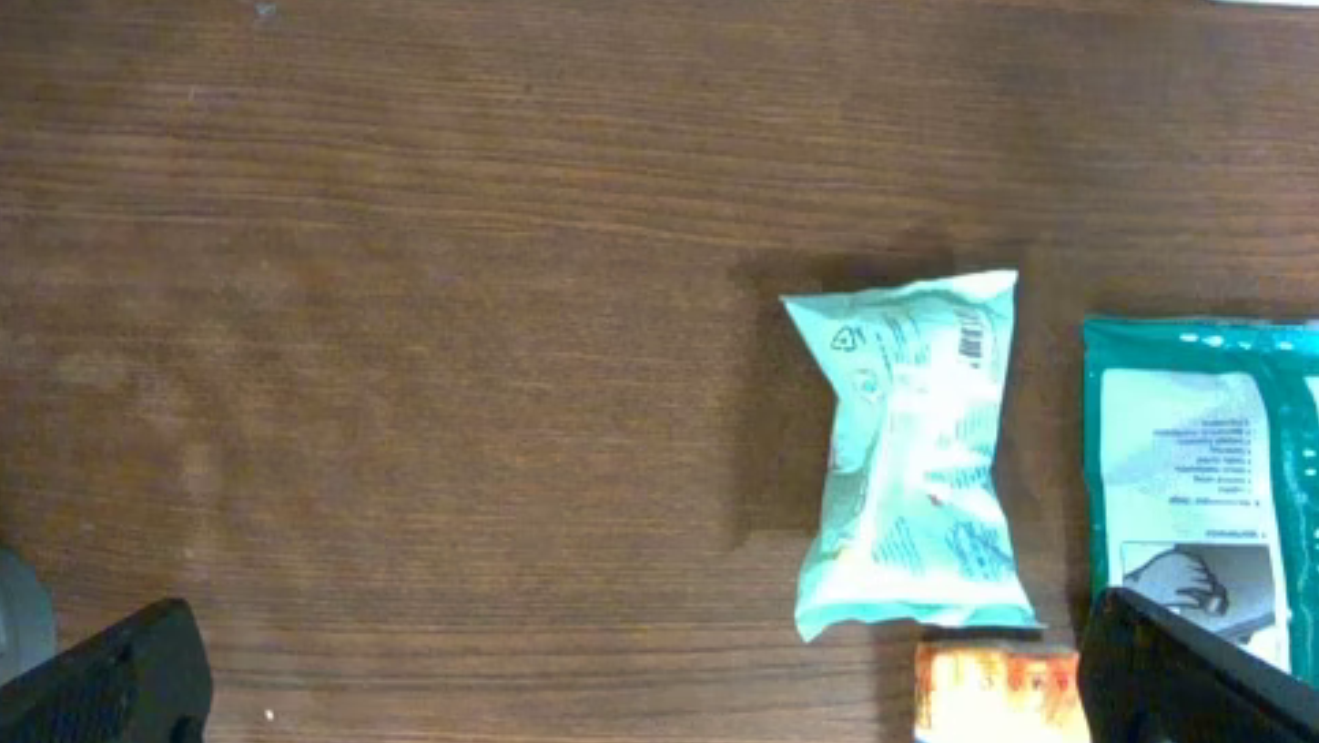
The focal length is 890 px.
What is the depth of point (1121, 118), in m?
0.354
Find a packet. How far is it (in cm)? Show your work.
Pixel: (910, 345)
Opposite edges: (895, 291), (915, 618)
Size in pixels = √((915 − 895)² + (618 − 291)²) = 328 px
True size ≈ 10.9 cm
Distance = focal length × true size ÷ size in pixels = 890 × 10.9 ÷ 328 = 29.6 cm
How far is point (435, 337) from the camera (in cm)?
32.4
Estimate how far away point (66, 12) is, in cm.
33.3
